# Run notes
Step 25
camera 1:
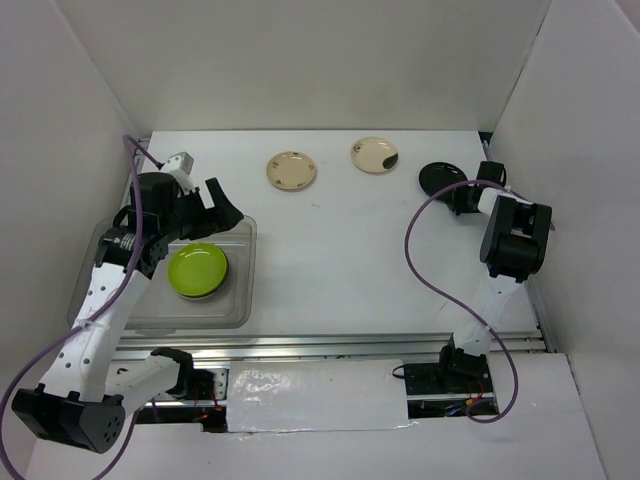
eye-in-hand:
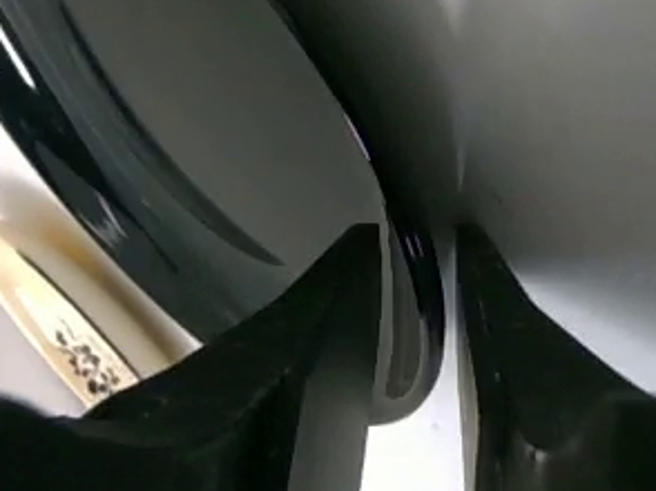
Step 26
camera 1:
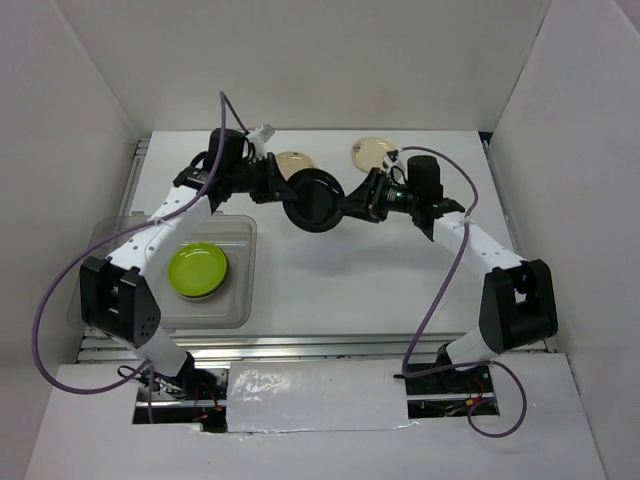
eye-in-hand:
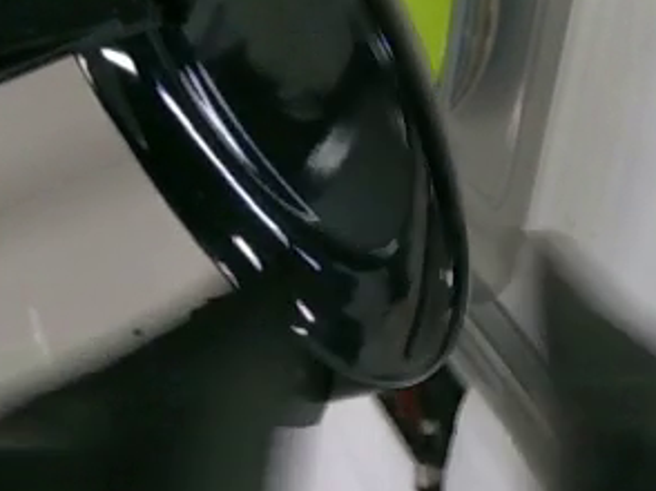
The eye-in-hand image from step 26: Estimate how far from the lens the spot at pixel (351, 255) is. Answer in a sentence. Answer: The spot at pixel (351, 255) sits 20.5 centimeters from the camera.
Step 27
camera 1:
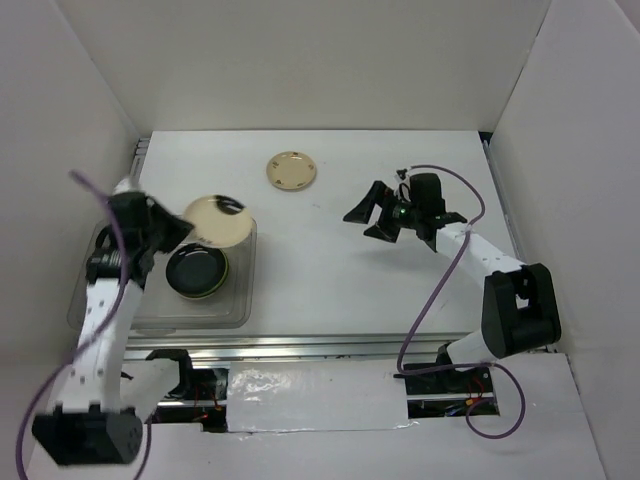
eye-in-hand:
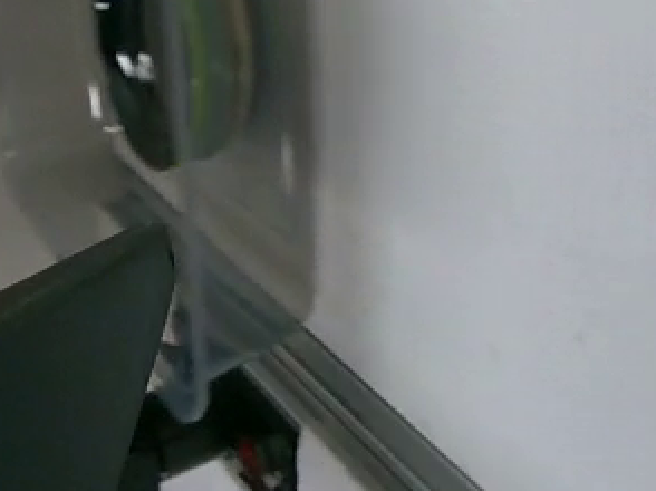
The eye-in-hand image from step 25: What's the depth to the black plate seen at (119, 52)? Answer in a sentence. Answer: The depth of the black plate seen at (119, 52) is 17.5 centimeters.
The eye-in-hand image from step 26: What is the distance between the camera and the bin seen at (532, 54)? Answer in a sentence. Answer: The bin seen at (532, 54) lies at roughly 45.7 centimeters from the camera.
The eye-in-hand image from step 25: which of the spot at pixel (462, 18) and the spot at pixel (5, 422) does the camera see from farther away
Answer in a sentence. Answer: Measured from the camera, the farther of the spot at pixel (462, 18) and the spot at pixel (5, 422) is the spot at pixel (462, 18).
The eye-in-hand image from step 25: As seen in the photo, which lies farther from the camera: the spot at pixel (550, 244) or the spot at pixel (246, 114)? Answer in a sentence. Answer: When the spot at pixel (550, 244) and the spot at pixel (246, 114) are compared by camera distance, the farther is the spot at pixel (246, 114).
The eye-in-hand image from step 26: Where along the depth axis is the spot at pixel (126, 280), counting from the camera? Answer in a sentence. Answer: The scene depth at the spot at pixel (126, 280) is 13.5 centimeters.
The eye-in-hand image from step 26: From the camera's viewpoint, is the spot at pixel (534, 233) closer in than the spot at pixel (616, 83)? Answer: No
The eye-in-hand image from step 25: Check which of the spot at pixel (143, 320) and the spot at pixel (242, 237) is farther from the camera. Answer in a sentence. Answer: Of the pair the spot at pixel (143, 320) and the spot at pixel (242, 237), the one farther out is the spot at pixel (143, 320).
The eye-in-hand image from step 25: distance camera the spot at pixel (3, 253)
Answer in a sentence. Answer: Along the camera's viewing axis, the spot at pixel (3, 253) is 36.6 centimeters out.
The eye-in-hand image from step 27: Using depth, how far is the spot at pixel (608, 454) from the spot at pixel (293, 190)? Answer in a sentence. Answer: The Euclidean distance from the spot at pixel (608, 454) to the spot at pixel (293, 190) measures 24.5 centimeters.
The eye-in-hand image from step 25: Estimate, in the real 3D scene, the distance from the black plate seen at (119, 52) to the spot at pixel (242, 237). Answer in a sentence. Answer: Between the black plate seen at (119, 52) and the spot at pixel (242, 237), the distance is 4.6 centimeters.
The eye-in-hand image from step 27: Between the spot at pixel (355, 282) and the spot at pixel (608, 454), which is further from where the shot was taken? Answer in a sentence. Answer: Of the pair the spot at pixel (608, 454) and the spot at pixel (355, 282), the one farther out is the spot at pixel (355, 282).
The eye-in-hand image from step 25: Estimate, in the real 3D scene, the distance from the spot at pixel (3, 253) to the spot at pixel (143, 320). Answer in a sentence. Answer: The 3D distance between the spot at pixel (3, 253) and the spot at pixel (143, 320) comes to 7.0 centimeters.
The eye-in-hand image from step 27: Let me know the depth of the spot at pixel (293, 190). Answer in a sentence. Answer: Seen from the camera, the spot at pixel (293, 190) lies at a depth of 51.0 centimeters.
